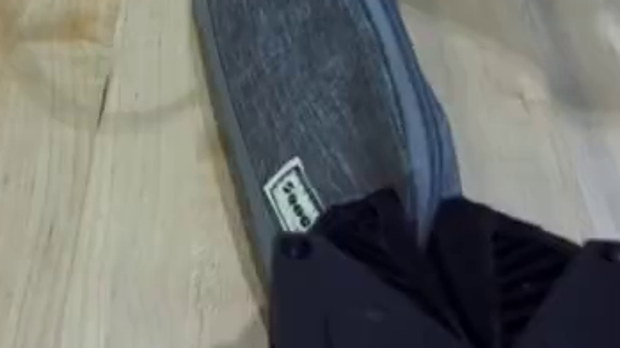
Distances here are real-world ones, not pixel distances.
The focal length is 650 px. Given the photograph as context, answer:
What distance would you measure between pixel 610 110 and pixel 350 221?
0.24m

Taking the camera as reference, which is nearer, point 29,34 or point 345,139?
point 345,139

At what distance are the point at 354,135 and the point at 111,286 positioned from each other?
4.46 inches

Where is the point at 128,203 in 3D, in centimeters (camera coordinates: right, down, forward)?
(-7.6, 1.2, 26.7)

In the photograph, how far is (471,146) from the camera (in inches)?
12.62

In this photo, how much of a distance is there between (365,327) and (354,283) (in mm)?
14

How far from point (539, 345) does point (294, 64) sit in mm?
142

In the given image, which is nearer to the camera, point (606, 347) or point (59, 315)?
point (606, 347)

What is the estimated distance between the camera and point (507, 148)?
324 mm

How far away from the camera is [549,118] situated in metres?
0.34

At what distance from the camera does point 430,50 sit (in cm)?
35.1

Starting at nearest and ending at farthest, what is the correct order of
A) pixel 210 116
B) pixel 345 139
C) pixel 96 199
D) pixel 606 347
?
pixel 606 347 → pixel 345 139 → pixel 96 199 → pixel 210 116

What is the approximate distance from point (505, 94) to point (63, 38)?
0.23 metres

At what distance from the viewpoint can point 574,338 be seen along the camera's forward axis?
4.48 inches

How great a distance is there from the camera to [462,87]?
0.34m

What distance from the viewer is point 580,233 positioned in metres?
0.30

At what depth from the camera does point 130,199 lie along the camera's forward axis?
268 mm

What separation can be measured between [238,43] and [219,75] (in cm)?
2.1

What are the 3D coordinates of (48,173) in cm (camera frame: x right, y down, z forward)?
(-11.1, 0.0, 26.7)

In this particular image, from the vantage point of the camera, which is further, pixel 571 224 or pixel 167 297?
pixel 571 224

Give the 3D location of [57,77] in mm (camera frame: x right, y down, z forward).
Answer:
(-119, -46, 295)

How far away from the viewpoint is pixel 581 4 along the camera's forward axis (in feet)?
1.30

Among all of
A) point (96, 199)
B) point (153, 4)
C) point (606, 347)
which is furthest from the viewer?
point (153, 4)
